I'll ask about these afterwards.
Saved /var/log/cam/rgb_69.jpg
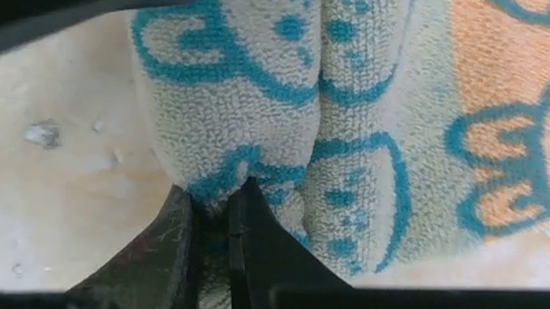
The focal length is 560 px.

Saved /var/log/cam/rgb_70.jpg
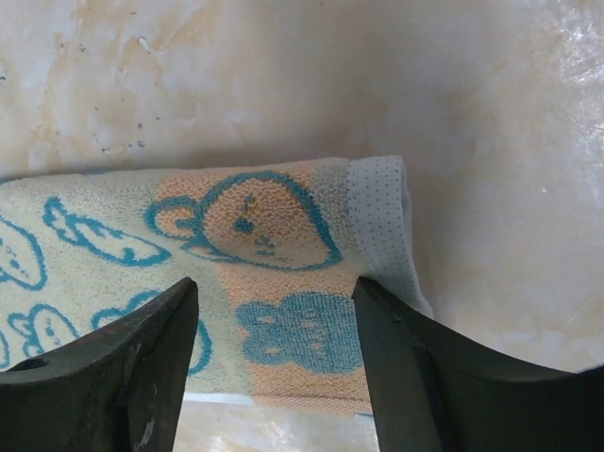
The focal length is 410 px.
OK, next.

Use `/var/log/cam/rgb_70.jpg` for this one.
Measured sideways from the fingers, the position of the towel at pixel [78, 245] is nine centimetres left.
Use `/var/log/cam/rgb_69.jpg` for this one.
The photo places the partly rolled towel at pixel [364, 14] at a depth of thirteen centimetres.
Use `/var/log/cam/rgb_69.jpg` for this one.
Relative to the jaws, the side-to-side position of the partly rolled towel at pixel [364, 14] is three centimetres right.
